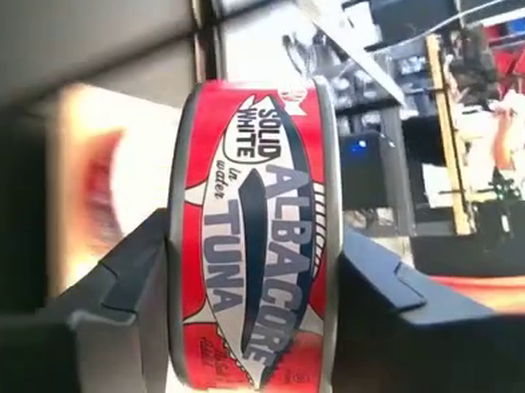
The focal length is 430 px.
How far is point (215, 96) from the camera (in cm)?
9.6
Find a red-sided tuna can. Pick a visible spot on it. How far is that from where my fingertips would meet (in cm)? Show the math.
Where the fingertips would meet: at (244, 226), depth ≈ 10.9 cm
Red-sided tuna can: at (255, 174), depth ≈ 8.5 cm
Ahead = object depth - fingertip depth = 8.5 - 10.9 = -2.4 cm
Right of the fingertips ≈ 0.0 cm
Down from the fingertips ≈ -1.4 cm
Distance = sqrt(ahead^2 + right^2 + down^2) = sqrt((-2.4)^2 + 0.0^2 + (-1.4)^2) = 2.8 cm
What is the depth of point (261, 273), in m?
0.081
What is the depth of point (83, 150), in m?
0.238
